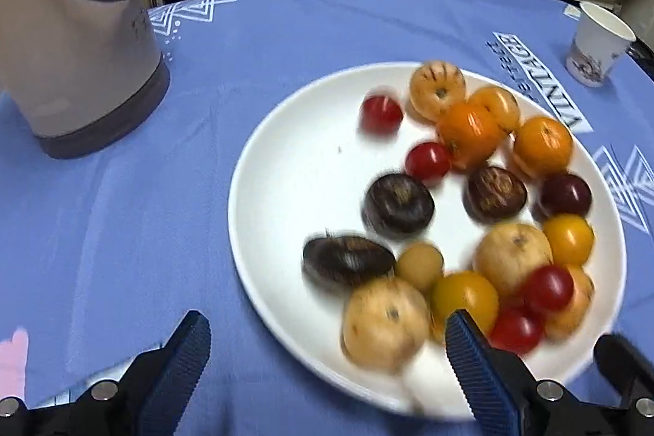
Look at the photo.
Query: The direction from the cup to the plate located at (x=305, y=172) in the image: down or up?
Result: down
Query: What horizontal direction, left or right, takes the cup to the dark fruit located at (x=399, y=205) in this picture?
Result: left
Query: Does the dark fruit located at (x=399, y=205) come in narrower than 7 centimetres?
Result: Yes.
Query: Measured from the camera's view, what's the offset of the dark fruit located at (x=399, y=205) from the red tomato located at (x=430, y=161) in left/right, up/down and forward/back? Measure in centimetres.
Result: left 2.4, down 2.9, back 1.8
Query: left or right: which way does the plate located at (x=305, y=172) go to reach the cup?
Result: right
